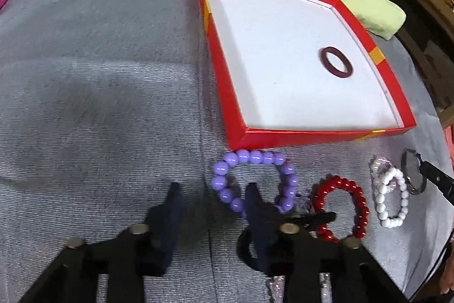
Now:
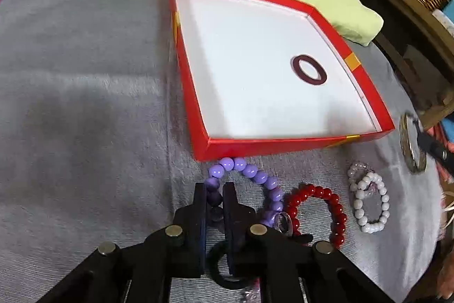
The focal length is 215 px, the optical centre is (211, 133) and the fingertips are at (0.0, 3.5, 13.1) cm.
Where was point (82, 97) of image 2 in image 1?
[112, 84]
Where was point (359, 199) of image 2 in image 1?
[382, 194]
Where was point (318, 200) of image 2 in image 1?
[343, 192]
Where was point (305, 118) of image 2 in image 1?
[333, 110]
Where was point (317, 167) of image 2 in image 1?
[344, 159]
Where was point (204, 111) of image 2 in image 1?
[237, 100]
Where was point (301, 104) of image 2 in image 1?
[329, 97]
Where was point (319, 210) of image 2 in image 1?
[344, 203]
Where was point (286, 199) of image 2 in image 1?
[314, 189]
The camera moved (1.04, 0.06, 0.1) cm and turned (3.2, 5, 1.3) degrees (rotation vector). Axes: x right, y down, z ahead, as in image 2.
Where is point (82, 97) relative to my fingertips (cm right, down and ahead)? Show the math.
Match in image 1: (112, 84)
Lens distortion: too large to triangulate
Depth by eye ≈ 14.2 cm
Right of the camera ≈ -9.9 cm
Down from the camera ≈ -2.8 cm
From the fingertips = (right, down, depth) - fingertips = (-9.9, -2.8, 14.2) - (0.0, 3.5, 13.1) = (-9.9, -6.3, 1.1) cm
If I closed now, would that point be between the fingertips? no
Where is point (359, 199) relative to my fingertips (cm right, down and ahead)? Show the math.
Match in image 1: (382, 194)
Lens distortion: too large to triangulate
Depth by eye ≈ 15.8 cm
Right of the camera ≈ 13.8 cm
Down from the camera ≈ 6.2 cm
From the fingertips = (right, down, depth) - fingertips = (13.8, 6.2, 15.8) - (0.0, 3.5, 13.1) = (13.8, 2.7, 2.7) cm
If I closed now, would that point be between the fingertips? no
